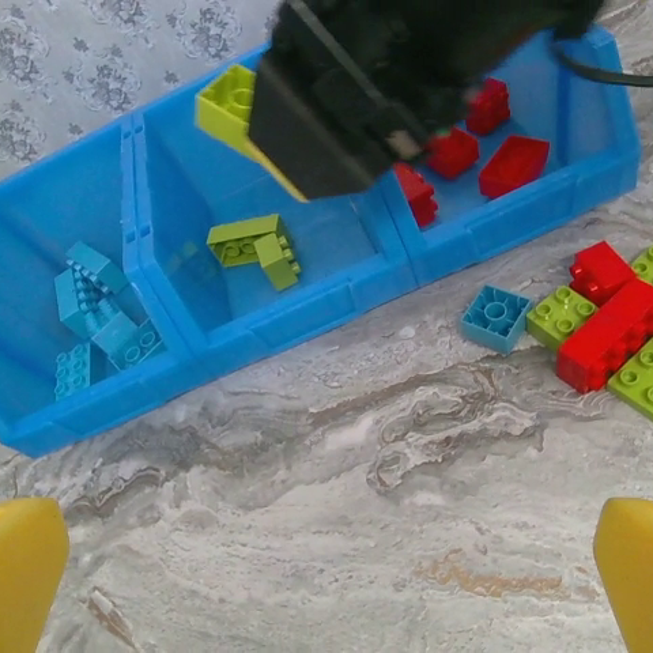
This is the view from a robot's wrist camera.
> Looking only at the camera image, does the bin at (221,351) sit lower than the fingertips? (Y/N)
N
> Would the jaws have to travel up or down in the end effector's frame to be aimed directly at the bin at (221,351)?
down
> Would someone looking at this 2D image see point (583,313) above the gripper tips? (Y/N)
Y
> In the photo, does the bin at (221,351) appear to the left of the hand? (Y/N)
Y
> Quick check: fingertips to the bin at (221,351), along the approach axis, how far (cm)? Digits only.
24
